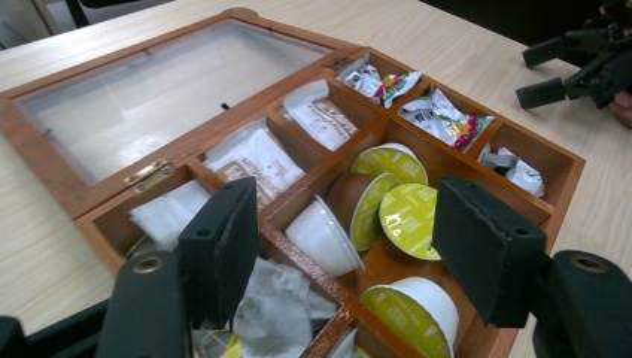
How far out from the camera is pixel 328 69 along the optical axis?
26.6cm

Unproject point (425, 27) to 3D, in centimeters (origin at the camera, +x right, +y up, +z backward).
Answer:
(15.1, 21.0, -44.5)

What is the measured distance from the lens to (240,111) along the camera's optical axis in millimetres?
228

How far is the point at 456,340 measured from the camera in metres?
0.188

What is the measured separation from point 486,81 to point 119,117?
0.384m

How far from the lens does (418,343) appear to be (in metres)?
0.151

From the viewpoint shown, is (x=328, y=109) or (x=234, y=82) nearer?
(x=328, y=109)

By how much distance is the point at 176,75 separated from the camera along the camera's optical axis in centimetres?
31.7

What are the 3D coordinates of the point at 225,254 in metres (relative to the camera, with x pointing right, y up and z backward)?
(-0.020, -0.017, -0.072)

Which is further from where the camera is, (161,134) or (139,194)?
(161,134)

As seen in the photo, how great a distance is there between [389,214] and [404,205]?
1.2 cm

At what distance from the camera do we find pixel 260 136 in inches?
8.65

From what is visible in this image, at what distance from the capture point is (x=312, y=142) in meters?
0.211

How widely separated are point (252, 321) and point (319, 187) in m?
0.085

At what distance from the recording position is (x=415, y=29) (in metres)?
0.440

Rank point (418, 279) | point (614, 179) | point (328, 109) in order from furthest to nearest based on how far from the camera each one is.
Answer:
point (614, 179), point (328, 109), point (418, 279)

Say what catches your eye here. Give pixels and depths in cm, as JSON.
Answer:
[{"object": "pods", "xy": [406, 218], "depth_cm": 19.5}, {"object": "wooden box", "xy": [73, 202], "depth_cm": 17.2}]

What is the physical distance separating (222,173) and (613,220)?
1.009 feet
